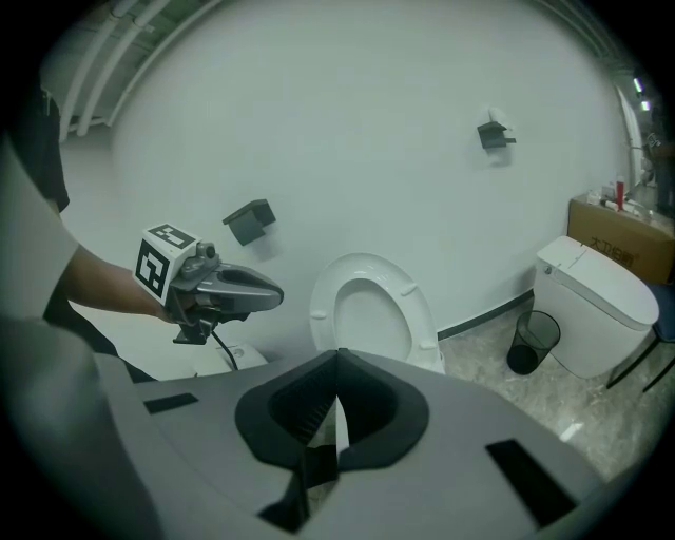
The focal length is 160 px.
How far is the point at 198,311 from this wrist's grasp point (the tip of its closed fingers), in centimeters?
19.0

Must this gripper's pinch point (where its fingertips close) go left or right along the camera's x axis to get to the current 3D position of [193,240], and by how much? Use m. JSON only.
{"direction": "left", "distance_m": 0.202}

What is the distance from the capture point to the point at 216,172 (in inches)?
21.72

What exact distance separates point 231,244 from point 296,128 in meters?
0.598

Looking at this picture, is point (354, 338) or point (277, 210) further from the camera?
point (277, 210)

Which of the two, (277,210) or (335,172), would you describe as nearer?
(335,172)

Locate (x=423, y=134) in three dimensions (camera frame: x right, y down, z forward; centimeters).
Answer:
(32.4, -52.0, 45.1)

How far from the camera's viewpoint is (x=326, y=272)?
1.470 ft

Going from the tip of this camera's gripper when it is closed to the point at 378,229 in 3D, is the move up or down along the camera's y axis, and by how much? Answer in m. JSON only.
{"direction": "up", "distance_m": 0.225}

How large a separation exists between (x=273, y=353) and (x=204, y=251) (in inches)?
43.71

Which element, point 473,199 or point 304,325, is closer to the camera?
point 473,199

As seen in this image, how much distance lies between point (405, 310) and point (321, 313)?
249 millimetres

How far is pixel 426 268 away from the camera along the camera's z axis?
0.688 meters

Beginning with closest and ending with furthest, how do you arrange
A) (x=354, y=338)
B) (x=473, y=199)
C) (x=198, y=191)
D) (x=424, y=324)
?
(x=424, y=324) < (x=354, y=338) < (x=473, y=199) < (x=198, y=191)

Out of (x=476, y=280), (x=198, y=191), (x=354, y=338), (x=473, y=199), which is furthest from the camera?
(x=476, y=280)

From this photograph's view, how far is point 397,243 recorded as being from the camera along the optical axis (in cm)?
65.0

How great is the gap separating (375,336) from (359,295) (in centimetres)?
14.9

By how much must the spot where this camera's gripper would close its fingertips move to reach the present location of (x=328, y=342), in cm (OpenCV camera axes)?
(-2.4, 17.6, 38.2)

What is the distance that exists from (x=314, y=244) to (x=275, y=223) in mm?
194

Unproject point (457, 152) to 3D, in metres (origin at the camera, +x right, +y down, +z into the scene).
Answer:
(0.476, -0.476, 0.460)

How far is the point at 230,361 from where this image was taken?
57.2 cm

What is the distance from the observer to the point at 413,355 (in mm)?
459

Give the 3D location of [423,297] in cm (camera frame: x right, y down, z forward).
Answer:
(23.9, 7.5, 41.3)

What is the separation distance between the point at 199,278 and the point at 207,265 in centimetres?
2.9

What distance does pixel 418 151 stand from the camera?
1.586 feet

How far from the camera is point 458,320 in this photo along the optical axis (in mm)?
813

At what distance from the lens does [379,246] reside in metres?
0.663
